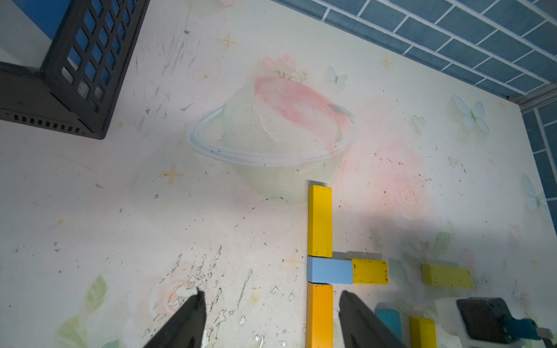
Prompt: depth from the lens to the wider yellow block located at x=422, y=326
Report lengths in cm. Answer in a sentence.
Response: Relative to the camera, the wider yellow block located at x=422, y=326 sits at a depth of 27.3 centimetres.

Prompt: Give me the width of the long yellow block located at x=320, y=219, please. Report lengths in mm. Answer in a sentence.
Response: The real width of the long yellow block located at x=320, y=219 is roughly 33 millimetres.

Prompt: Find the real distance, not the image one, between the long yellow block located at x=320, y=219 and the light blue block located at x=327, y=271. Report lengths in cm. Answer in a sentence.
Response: Taking depth into account, the long yellow block located at x=320, y=219 and the light blue block located at x=327, y=271 are 6.2 centimetres apart.

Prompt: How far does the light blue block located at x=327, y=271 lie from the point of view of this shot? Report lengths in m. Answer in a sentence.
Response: From where the picture was taken, the light blue block located at x=327, y=271 is about 0.251 metres away.

